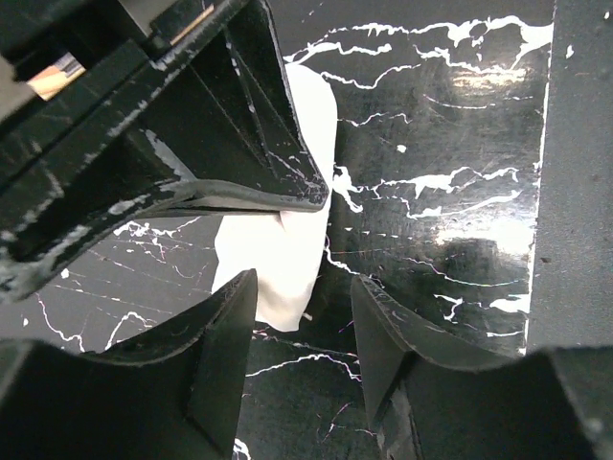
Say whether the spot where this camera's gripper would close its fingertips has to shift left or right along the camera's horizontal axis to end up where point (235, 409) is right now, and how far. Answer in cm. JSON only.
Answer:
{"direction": "left", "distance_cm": 2.1}

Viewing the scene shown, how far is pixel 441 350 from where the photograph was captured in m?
0.075

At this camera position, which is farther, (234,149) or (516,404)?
(234,149)

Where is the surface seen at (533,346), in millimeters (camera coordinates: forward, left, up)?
(141, -86, -43)

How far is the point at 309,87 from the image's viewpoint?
17.5 centimetres

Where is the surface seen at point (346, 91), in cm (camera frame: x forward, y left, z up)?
(17.4, -1.8, 6.6)

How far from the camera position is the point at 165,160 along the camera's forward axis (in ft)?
0.253

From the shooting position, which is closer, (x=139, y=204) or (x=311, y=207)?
(x=139, y=204)

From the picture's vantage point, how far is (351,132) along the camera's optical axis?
0.172m

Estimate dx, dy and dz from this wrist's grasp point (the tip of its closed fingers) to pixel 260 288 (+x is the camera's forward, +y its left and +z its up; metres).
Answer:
(0.023, 0.020, -0.006)

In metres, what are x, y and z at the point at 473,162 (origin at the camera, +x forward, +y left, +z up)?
(0.151, -0.068, 0.029)

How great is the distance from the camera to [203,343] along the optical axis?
79 mm

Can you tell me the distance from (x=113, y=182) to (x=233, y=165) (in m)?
0.039

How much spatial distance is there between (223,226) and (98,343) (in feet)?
0.374

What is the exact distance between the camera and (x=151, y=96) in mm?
70

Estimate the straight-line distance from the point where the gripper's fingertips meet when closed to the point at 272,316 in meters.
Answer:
0.033

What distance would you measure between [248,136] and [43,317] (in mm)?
216

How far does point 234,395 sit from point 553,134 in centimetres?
15.3

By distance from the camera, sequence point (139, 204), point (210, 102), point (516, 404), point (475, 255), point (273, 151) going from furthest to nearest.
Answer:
point (475, 255) > point (273, 151) > point (210, 102) > point (139, 204) > point (516, 404)

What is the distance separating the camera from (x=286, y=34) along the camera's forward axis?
0.189m

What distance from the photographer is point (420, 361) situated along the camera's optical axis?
0.216 feet

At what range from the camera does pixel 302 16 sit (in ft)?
0.610

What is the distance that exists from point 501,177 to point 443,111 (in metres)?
0.037

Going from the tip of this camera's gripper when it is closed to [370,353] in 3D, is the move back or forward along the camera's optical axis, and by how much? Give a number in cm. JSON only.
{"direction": "back", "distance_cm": 3.9}

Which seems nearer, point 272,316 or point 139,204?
point 139,204

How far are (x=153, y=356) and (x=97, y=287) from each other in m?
0.187

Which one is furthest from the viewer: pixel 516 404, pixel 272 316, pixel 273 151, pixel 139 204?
pixel 272 316
